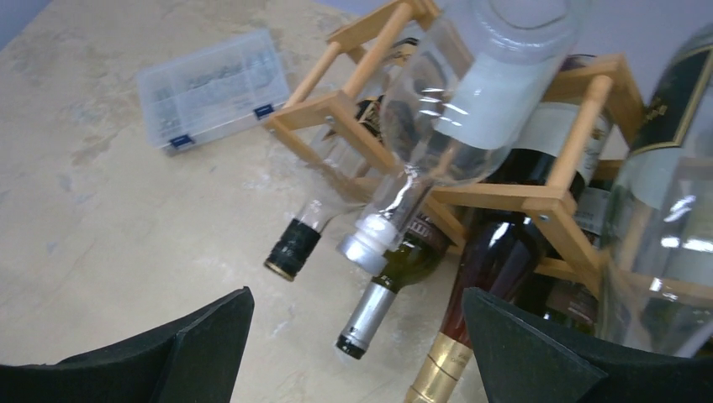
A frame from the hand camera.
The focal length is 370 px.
Out of the wine rack at [600, 83] and the black cap at [293, 248], the one positioned closer to the gripper's fingertips is the black cap.
In image terms, the vertical direction the wine rack at [600, 83] must move to reach the green bottle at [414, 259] is down.
As viewed by the camera, the green bottle sits, relative to the gripper fingers, on the right.
direction to move the green bottle to reach the label, left or right: right
The vertical direction in the picture that takes the green bottle to the label is up.
Camera depth of the label relative to the green bottle: closer.
